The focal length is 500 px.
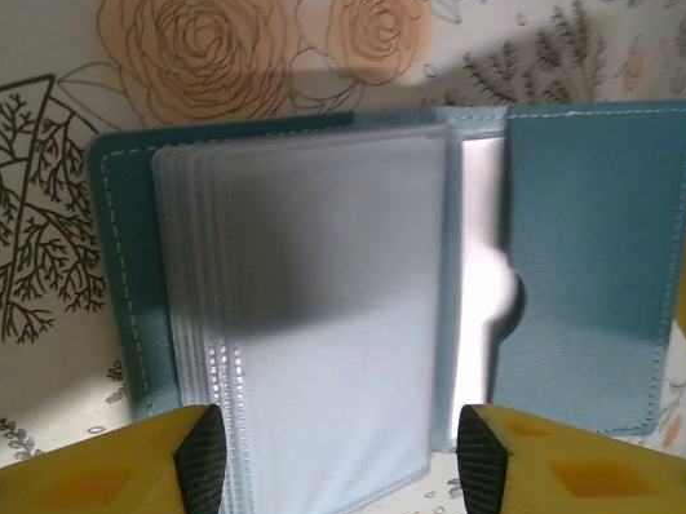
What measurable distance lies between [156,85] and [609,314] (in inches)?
5.25

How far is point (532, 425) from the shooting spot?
8.0 centimetres

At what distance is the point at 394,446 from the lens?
0.439 feet

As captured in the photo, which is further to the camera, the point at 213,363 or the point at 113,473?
the point at 213,363

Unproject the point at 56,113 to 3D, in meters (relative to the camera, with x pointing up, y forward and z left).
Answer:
(0.025, 0.085, 0.050)

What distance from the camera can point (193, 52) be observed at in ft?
0.311

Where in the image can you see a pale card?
[479,256]

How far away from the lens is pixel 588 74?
0.169m

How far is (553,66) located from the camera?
6.18 inches

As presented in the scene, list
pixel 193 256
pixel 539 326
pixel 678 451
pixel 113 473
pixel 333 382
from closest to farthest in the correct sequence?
1. pixel 113 473
2. pixel 193 256
3. pixel 333 382
4. pixel 539 326
5. pixel 678 451

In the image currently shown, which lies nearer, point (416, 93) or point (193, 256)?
point (193, 256)

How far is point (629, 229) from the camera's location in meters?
0.139

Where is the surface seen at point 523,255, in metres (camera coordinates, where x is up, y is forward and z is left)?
(0.001, 0.135, -0.048)

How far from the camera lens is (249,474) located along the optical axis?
0.112 meters

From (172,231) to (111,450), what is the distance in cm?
4.0

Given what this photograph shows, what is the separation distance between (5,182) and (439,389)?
0.113 meters

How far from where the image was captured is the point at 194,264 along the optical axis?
95 millimetres
